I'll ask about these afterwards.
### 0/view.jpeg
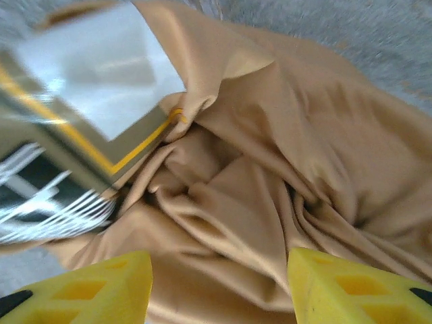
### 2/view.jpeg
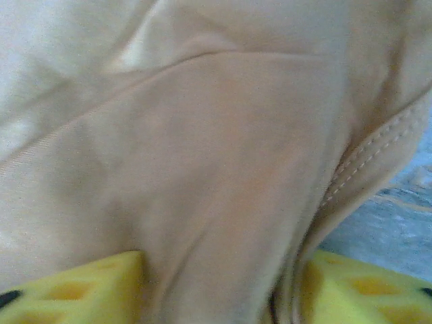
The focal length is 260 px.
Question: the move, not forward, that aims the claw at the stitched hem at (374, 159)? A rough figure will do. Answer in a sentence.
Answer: The offset is 46 millimetres to the right and 39 millimetres up.

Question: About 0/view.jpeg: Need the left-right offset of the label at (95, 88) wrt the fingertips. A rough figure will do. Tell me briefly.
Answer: 47 millimetres to the left, approximately.

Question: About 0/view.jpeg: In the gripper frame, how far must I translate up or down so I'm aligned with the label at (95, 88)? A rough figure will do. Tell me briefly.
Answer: 55 millimetres up in the wrist view.

